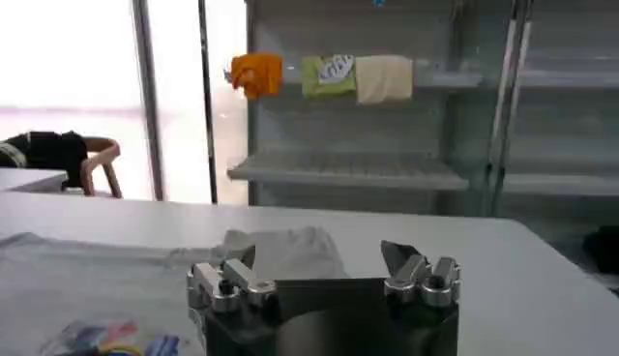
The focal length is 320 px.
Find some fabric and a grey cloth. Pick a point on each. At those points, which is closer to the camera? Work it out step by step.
Fabric: pixel (383, 72), depth ~ 109.0 cm
Grey cloth: pixel (70, 281), depth ~ 41.2 cm
Comparison: 41.2 < 109.0
Closer: grey cloth
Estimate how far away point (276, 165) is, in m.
1.315
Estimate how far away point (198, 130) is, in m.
1.856
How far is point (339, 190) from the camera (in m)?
1.555
